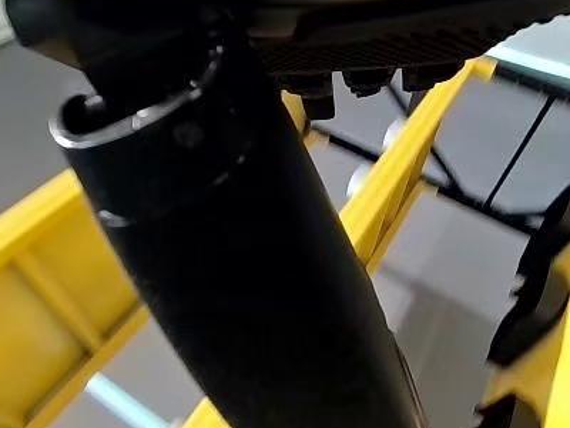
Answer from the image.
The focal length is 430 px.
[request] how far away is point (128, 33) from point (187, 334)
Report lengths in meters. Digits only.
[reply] 0.045
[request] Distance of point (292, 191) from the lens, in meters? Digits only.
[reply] 0.066
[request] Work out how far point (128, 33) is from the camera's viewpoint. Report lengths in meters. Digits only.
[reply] 0.055
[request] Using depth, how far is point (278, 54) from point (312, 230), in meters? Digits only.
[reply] 0.028
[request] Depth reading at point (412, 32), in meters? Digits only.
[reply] 0.061
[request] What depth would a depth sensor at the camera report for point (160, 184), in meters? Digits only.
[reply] 0.061
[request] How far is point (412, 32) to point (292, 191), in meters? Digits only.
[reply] 0.030
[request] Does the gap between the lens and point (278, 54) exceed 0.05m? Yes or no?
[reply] Yes
